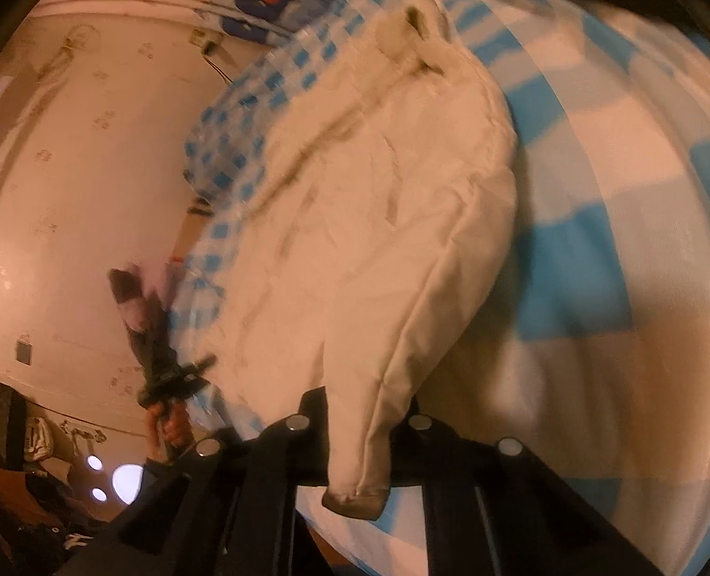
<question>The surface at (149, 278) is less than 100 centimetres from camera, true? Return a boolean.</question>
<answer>true</answer>
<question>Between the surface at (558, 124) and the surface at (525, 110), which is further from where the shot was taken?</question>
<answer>the surface at (525, 110)</answer>
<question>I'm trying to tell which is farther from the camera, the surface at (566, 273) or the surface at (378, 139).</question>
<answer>the surface at (378, 139)</answer>
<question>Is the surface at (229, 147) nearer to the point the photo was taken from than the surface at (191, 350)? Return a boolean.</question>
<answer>false</answer>
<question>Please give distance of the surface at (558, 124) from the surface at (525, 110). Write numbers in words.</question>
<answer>three centimetres</answer>
